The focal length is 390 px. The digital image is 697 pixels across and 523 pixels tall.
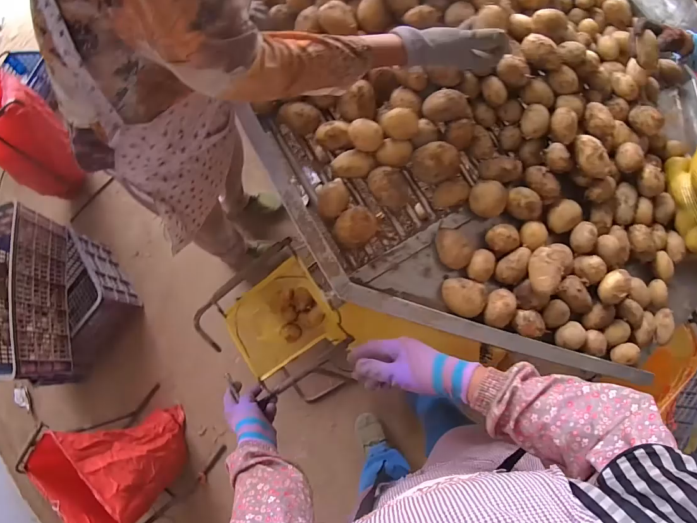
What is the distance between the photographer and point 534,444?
37.9cm

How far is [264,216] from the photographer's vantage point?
4.492 ft

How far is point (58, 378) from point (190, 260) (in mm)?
643

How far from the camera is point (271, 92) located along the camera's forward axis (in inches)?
17.04

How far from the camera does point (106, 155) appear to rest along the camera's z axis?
492 millimetres

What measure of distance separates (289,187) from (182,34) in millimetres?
277

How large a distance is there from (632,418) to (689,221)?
1.590 feet

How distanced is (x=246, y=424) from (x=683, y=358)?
90.7 cm

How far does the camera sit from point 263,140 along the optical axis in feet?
1.877

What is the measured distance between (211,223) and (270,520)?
71.3 centimetres

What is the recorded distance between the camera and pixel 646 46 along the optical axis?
17.36 inches

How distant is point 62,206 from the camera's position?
4.173 ft

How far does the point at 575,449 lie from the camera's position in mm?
330

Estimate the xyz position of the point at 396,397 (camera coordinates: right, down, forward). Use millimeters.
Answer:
(163, 486, 1334)

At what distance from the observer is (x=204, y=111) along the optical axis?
567mm

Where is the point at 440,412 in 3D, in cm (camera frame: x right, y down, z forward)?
(23.6, 40.4, 96.6)

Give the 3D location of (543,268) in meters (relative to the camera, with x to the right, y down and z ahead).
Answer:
(0.277, 0.010, 0.510)
